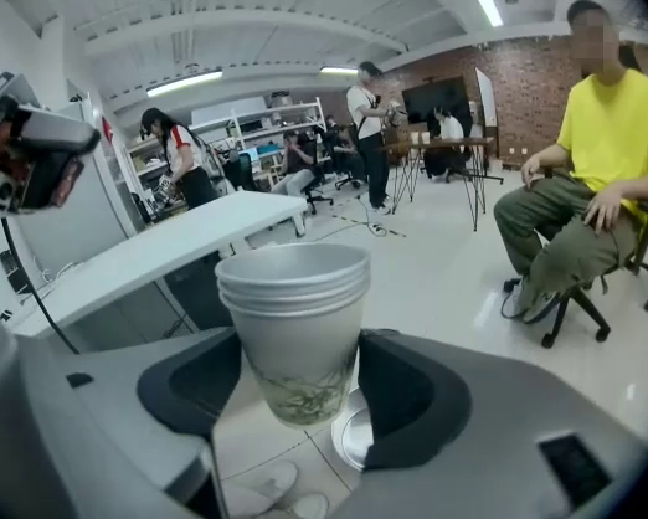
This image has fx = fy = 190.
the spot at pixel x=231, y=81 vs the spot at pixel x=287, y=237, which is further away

In terms of distance to the camera, between the spot at pixel x=231, y=81 and the spot at pixel x=287, y=237 the larger belongs to the spot at pixel x=231, y=81.

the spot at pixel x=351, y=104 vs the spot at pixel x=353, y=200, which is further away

In terms of distance to the camera, between the spot at pixel x=351, y=104 and the spot at pixel x=353, y=200 the larger belongs to the spot at pixel x=353, y=200.

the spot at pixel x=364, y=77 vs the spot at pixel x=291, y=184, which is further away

In terms of distance to the camera, between the spot at pixel x=364, y=77 and the spot at pixel x=291, y=184 the larger belongs to the spot at pixel x=291, y=184.

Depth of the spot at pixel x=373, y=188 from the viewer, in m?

From the lens, the spot at pixel x=373, y=188 is about 2.09 m away.

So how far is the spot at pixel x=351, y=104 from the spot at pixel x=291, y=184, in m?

Measured in 3D, the distance from the spot at pixel x=351, y=104 to the spot at pixel x=291, y=184 is 1.17 m.

